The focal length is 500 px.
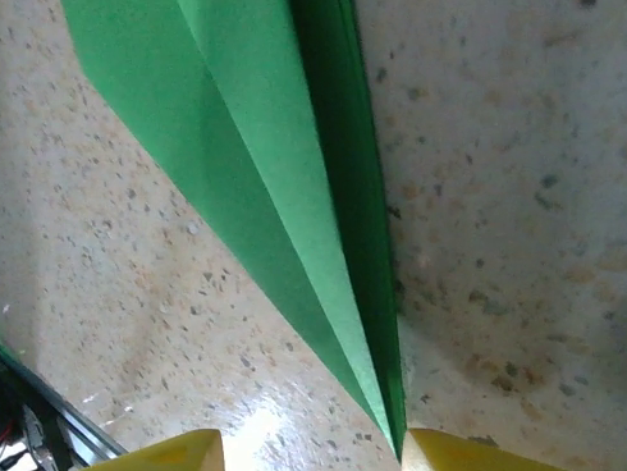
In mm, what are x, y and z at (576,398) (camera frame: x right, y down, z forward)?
(41, 25, 76)

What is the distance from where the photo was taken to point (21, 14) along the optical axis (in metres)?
0.162

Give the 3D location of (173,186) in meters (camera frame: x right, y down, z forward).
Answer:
(-0.037, -0.013, 0.133)

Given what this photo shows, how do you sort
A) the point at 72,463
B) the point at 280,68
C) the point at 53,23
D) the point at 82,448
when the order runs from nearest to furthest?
the point at 280,68 → the point at 53,23 → the point at 82,448 → the point at 72,463

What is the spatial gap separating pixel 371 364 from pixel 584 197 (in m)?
0.048

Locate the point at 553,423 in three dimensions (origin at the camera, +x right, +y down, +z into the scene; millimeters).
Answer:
(39, 30, 80)

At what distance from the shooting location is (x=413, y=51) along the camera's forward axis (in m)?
0.077

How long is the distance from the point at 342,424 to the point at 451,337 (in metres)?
0.042

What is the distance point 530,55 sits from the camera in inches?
2.62

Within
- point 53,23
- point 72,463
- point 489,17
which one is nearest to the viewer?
point 489,17

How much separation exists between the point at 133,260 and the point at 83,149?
39 millimetres

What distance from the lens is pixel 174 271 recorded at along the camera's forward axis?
0.148 meters

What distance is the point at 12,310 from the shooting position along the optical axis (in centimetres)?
30.5

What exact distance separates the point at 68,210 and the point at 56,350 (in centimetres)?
11.4

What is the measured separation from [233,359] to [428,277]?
0.074 meters

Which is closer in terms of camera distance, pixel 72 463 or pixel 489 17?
pixel 489 17

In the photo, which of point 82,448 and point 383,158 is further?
point 82,448

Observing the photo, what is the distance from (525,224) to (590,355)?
2.1cm

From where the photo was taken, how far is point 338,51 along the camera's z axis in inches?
3.24

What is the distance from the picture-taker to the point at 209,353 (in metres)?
0.150

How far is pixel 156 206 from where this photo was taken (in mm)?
143

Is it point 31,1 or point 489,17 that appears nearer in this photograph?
point 489,17

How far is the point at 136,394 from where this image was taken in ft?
0.670
